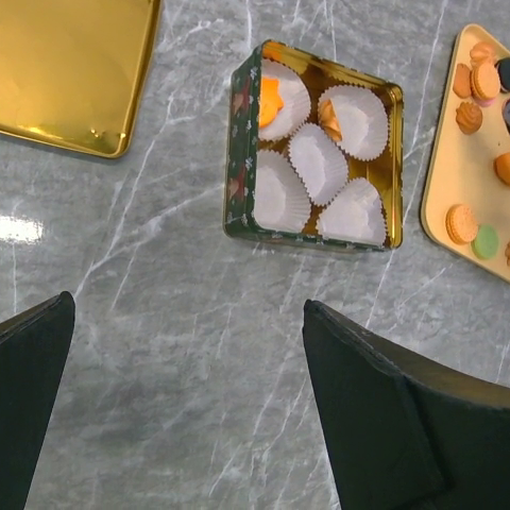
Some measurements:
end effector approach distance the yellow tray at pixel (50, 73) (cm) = 24.4
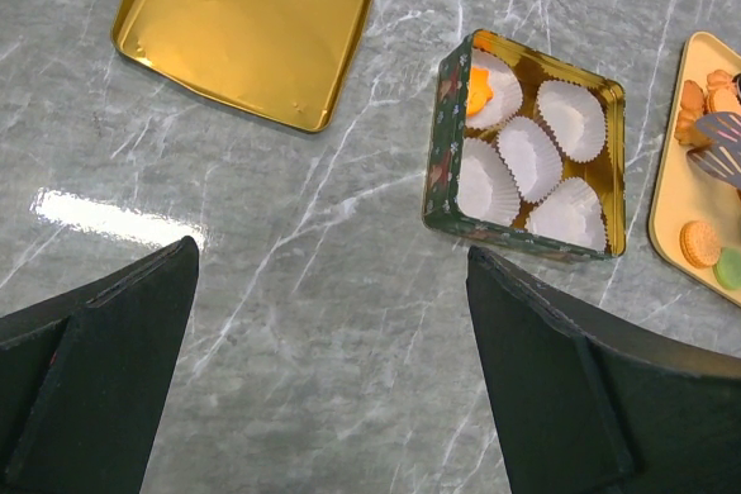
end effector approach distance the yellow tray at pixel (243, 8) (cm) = 29.7
